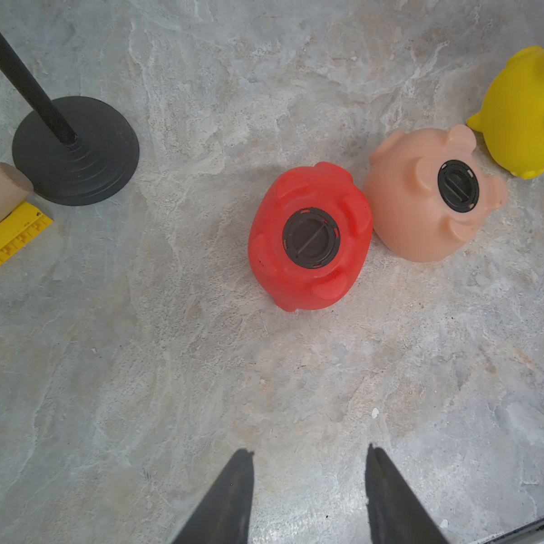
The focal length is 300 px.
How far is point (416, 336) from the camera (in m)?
0.315
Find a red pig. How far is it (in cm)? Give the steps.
Position in the image: (313, 294)
Edge pixels: (255, 216), (365, 259)
Span in pixels = √((365 - 255)² + (259 - 216)²) = 118 px
Real span ≈ 9.4 cm
Distance = focal length · real span / span in pixels = 300 · 9.4 / 118 = 23.9 cm
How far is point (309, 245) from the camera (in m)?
0.233
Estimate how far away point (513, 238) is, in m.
0.359
